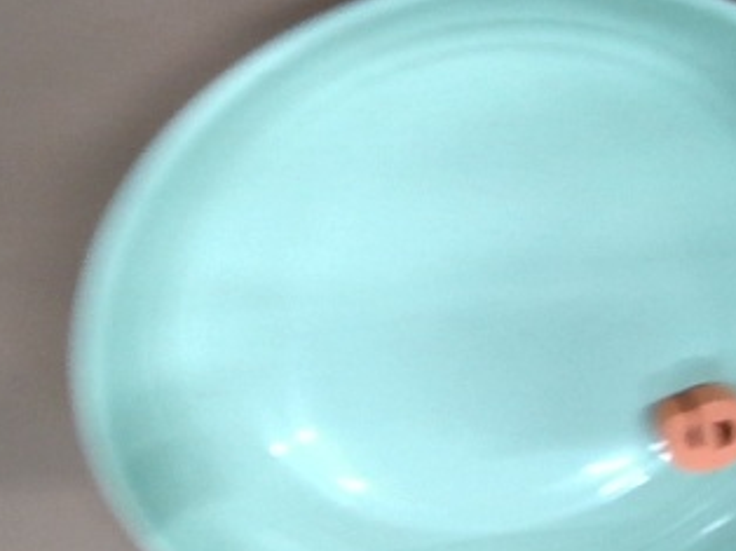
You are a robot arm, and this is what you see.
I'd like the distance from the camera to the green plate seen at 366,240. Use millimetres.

It's roughly 213 mm from the lens.

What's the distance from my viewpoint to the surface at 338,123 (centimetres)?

The camera is 19.8 cm from the surface at 338,123.

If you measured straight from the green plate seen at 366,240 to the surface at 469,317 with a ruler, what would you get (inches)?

About 1.3 in.

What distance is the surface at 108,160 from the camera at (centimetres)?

The surface at 108,160 sits about 20.7 cm away.

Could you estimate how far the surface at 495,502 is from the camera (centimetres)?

The camera is 25.4 cm from the surface at 495,502.

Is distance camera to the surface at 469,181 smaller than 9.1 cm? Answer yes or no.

no

